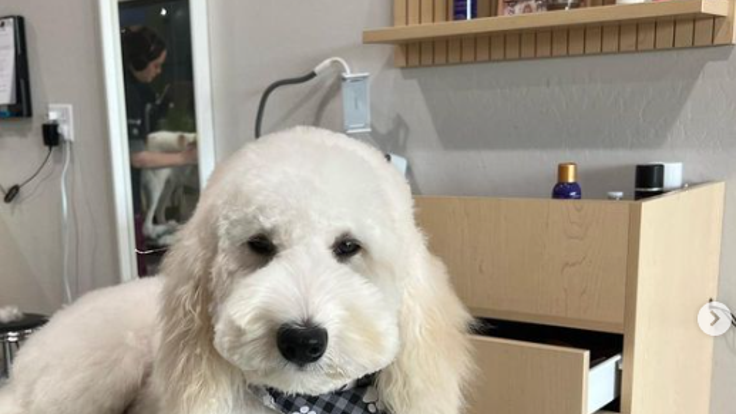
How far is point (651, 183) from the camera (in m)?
1.845
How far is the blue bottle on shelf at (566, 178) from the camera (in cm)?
187.8
